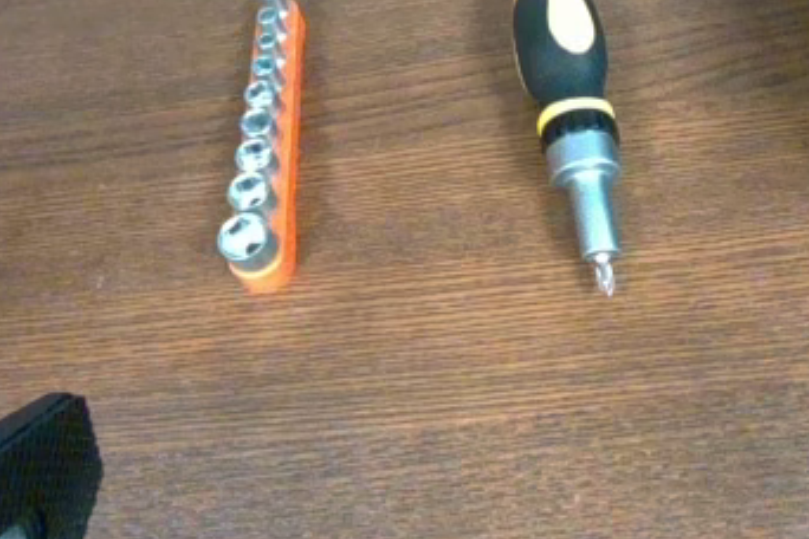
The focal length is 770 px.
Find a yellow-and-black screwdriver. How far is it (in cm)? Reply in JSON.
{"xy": [559, 29], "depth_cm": 24.8}
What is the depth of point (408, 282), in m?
0.236
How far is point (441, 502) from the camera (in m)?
0.199
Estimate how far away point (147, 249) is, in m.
0.255
